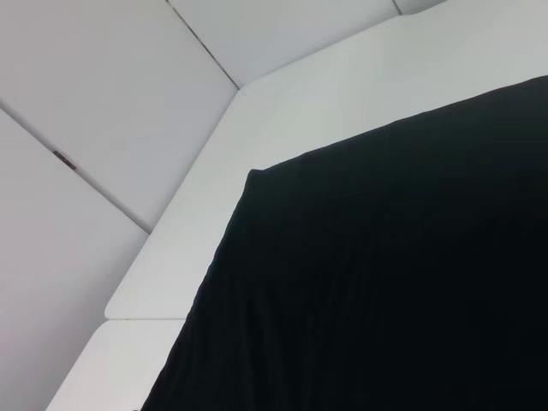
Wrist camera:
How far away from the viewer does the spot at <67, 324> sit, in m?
0.794

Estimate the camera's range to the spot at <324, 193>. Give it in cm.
64.9

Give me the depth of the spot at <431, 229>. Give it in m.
0.500

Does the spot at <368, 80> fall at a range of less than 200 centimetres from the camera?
Yes

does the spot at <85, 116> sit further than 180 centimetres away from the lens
No

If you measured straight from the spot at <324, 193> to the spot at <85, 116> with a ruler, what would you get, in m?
0.437

